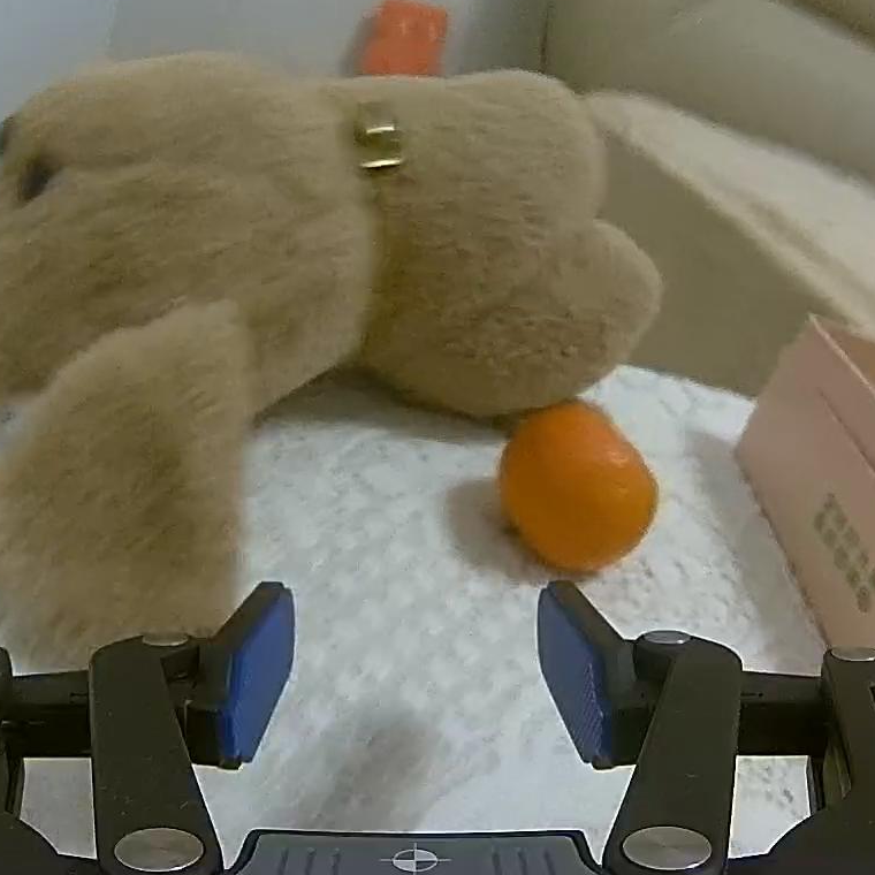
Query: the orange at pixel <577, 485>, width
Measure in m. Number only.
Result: 0.042
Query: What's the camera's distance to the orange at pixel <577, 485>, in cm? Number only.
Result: 23.1
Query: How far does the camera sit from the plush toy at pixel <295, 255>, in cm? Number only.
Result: 20.5
